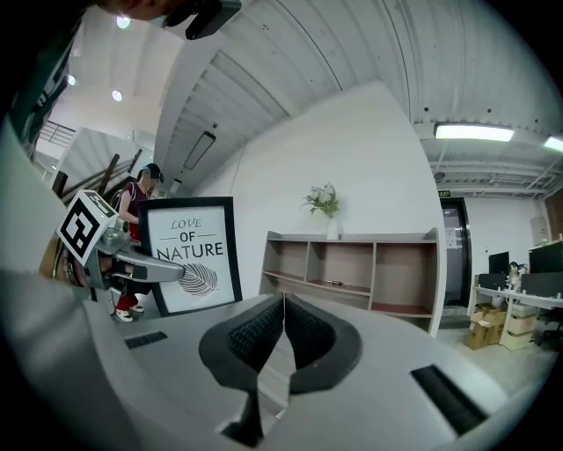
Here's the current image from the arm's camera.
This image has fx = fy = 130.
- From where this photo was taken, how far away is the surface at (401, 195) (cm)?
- 56.3 cm
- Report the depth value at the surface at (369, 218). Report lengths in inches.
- 25.5 in
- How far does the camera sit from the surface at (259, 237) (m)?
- 1.145 m
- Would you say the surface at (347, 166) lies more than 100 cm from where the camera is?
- no
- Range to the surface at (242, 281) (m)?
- 1.157 m
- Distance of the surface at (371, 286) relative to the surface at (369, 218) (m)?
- 0.359 m
